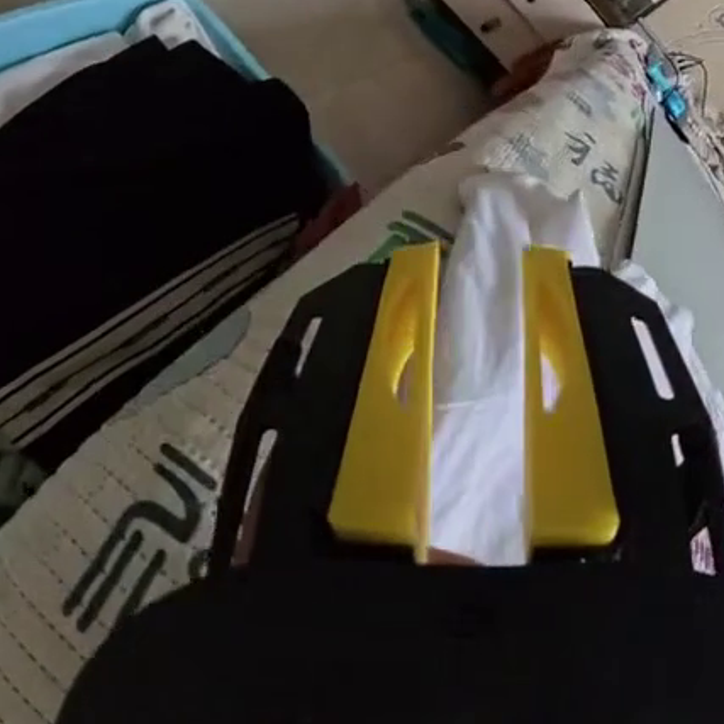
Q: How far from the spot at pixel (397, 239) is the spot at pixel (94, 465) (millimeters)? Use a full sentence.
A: The segment joining the spot at pixel (94, 465) and the spot at pixel (397, 239) has a length of 213 mm.
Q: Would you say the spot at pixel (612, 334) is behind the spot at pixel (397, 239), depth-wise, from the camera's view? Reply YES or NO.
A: NO.
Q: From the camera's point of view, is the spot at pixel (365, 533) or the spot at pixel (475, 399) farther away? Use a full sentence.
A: Of the spot at pixel (475, 399) and the spot at pixel (365, 533), the more distant from the viewpoint is the spot at pixel (475, 399).
